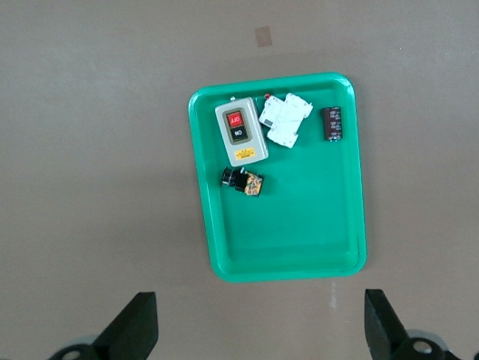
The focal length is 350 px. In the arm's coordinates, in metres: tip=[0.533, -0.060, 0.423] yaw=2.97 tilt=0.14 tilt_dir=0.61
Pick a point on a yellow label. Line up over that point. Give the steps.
Yellow label: at (247, 153)
Spot straight below the gripper: (304, 153)
Gap right in the image: about -0.086 m
Gap up in the image: about 0.008 m
Image right, in the arm's axes = (cos(yaw), sin(yaw)) = (cos(2.97), sin(2.97)) = (-0.985, 0.171)
Image up, in the arm's axes = (-sin(yaw), cos(yaw)) = (-0.171, -0.985)
Move = gap right * image right + gap up * image up = -0.086 * (-0.985, 0.171) + 0.008 * (-0.171, -0.985) = (0.083, -0.023) m
New position = tip + move = (0.533, -0.060) + (0.083, -0.023) = (0.616, -0.083) m
Length of the move = sqrt(0.083^2 + (-0.023)^2) = 0.086 m
Already lined up (within 0.02 m)? 0.086 >= 0.02, so no
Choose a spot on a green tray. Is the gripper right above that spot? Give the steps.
Green tray: at (301, 230)
Spot straight below the gripper: (304, 153)
Gap right in the image: about -0.007 m
Gap up in the image: about -0.134 m
Image right, in the arm's axes = (cos(yaw), sin(yaw)) = (cos(2.97), sin(2.97)) = (-0.985, 0.171)
Image up, in the arm's axes = (-sin(yaw), cos(yaw)) = (-0.171, -0.985)
Move = gap right * image right + gap up * image up = -0.007 * (-0.985, 0.171) + (-0.134) * (-0.171, -0.985) = (0.030, 0.131) m
New position = tip + move = (0.533, -0.060) + (0.030, 0.131) = (0.563, 0.071) m
Length of the move = sqrt(0.030^2 + 0.131^2) = 0.134 m
Lined up (within 0.02 m)? 0.134 >= 0.02, so no
